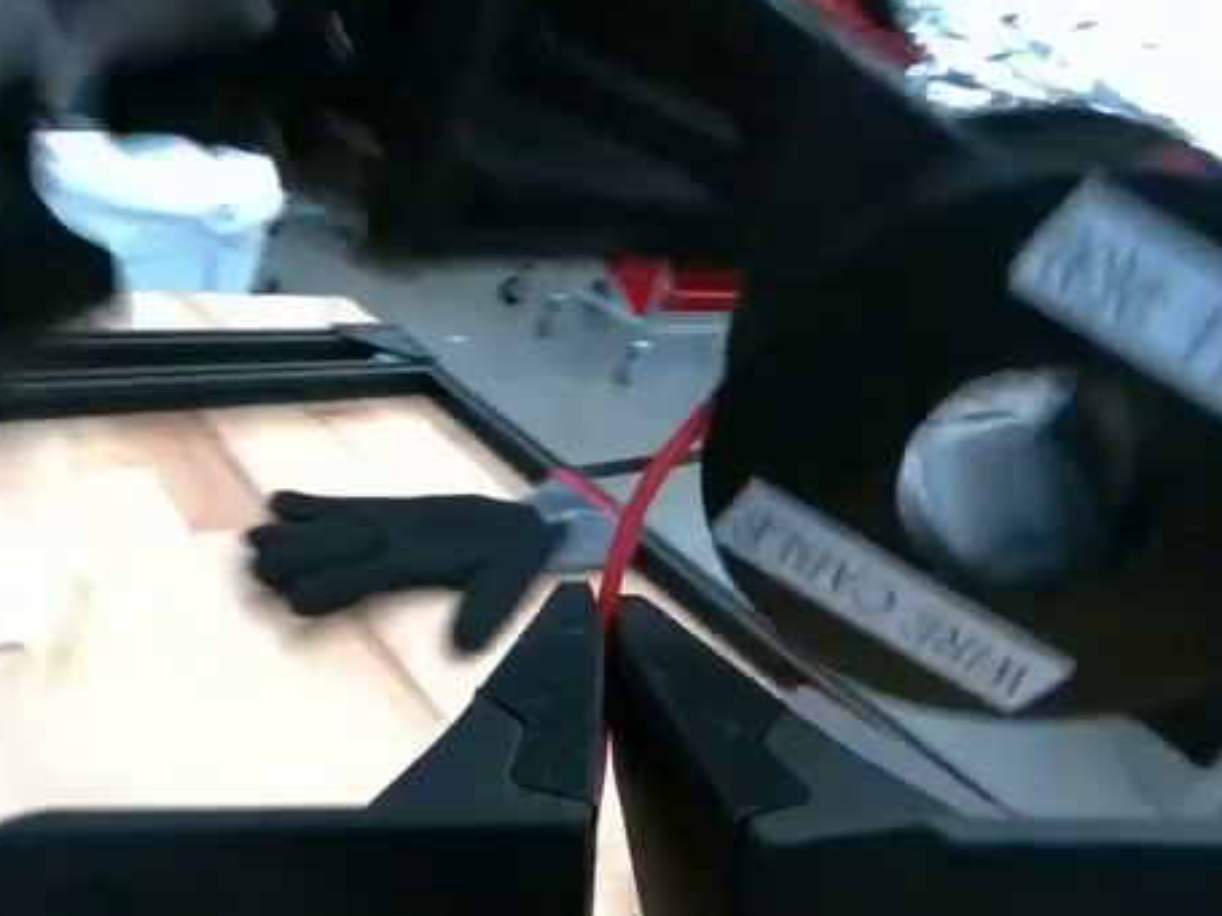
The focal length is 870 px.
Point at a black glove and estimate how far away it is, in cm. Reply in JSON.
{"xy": [347, 549], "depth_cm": 42.5}
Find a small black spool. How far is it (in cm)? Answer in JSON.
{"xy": [884, 323], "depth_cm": 8.7}
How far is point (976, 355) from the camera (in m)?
0.085
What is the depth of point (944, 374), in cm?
8.7
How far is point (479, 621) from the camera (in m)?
0.420
